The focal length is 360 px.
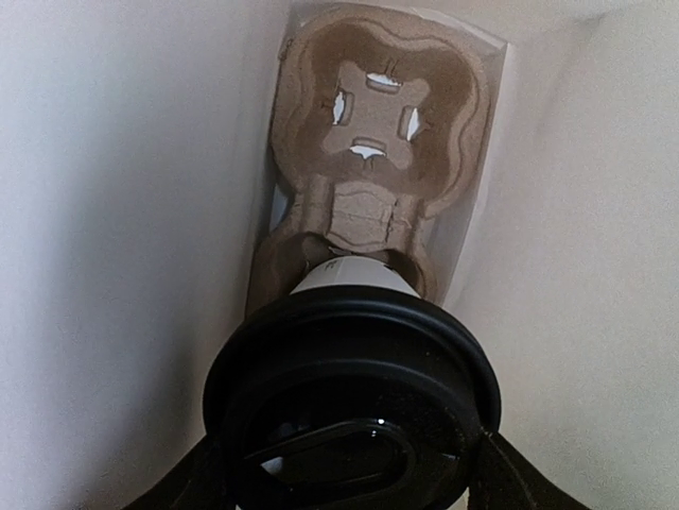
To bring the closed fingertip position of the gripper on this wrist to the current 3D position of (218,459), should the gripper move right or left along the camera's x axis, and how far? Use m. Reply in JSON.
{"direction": "left", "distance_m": 0.031}

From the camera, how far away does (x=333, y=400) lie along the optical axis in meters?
0.07

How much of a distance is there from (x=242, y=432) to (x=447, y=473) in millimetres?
49

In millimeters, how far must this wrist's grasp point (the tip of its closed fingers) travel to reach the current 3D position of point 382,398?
33

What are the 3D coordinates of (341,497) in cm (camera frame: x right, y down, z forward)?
(-0.1, 6.0, 7.5)

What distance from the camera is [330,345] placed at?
0.07 meters

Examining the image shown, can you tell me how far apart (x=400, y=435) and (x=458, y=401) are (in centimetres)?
1.5

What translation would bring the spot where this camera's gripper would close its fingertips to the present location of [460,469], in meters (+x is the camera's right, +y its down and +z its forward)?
(0.027, -0.001, -0.017)

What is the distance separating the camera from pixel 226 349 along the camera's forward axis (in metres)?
0.08

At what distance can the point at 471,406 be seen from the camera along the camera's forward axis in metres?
0.07

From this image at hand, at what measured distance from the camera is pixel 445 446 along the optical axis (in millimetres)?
72

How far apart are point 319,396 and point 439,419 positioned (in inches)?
1.04

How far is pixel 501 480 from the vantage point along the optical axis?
0.06m

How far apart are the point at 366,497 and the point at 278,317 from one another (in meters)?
0.05

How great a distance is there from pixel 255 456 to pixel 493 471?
2.15 inches

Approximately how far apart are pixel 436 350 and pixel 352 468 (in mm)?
35

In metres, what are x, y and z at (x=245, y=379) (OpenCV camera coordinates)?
(-0.022, 0.028, 0.074)

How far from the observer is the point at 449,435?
7.1 cm

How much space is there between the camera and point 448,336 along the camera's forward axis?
8.1 centimetres

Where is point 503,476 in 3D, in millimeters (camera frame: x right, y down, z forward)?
(34, 48, 62)

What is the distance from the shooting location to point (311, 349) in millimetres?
72
